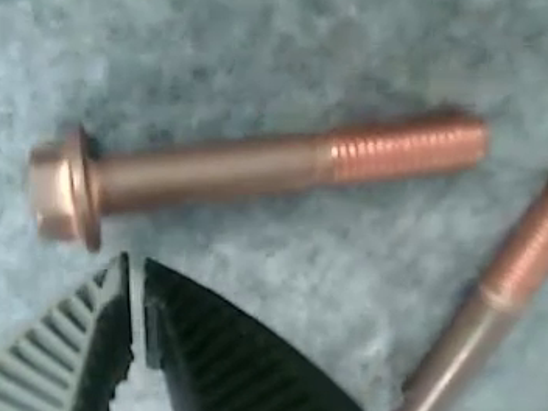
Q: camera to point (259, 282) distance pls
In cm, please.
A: I'd estimate 13.2 cm.
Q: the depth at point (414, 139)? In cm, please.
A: The camera is 11.4 cm from point (414, 139).
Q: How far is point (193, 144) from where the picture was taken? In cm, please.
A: Around 11.4 cm.
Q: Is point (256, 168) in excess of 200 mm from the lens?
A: no
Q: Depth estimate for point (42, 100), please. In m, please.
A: The camera is 0.108 m from point (42, 100).
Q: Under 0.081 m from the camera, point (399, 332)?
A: no
